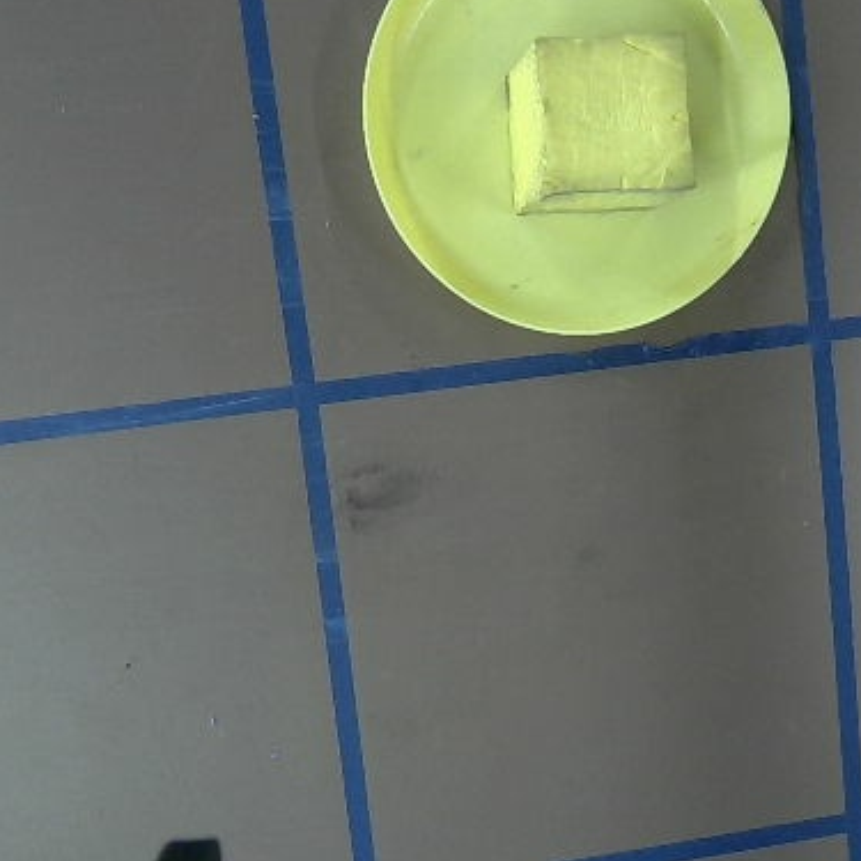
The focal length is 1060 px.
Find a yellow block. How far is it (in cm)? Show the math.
Position in the image: (598, 125)
Edges: (508, 127), (686, 119)
Size in pixels = √((686 - 508)² + (127 - 119)²) = 178 px
True size ≈ 7.4 cm
Distance = focal length · true size / size in pixels = 1060 · 7.4 / 178 = 44.1 cm
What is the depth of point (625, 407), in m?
0.483
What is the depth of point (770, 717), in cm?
50.7
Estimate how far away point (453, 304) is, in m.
0.469
